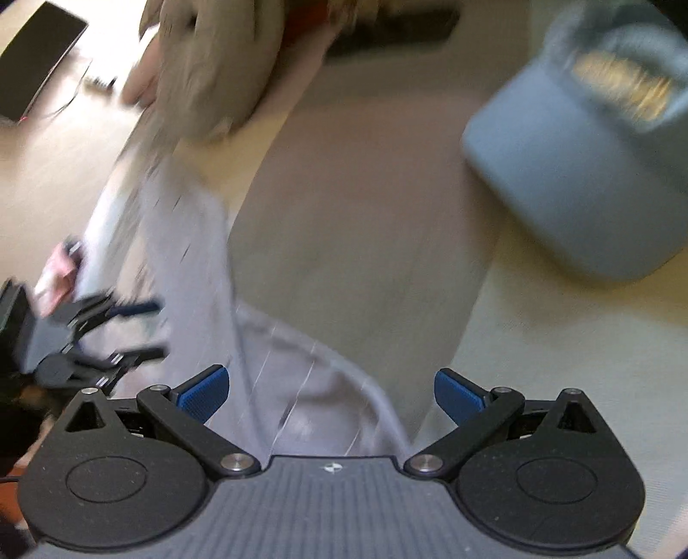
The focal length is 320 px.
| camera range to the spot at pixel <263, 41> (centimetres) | 28.3 |
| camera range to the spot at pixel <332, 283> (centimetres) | 22.6 |
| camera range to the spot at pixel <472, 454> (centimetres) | 6.2 |
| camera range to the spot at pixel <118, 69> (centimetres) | 117.8 |
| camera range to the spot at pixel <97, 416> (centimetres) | 6.8 |
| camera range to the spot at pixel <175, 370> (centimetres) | 32.8 |
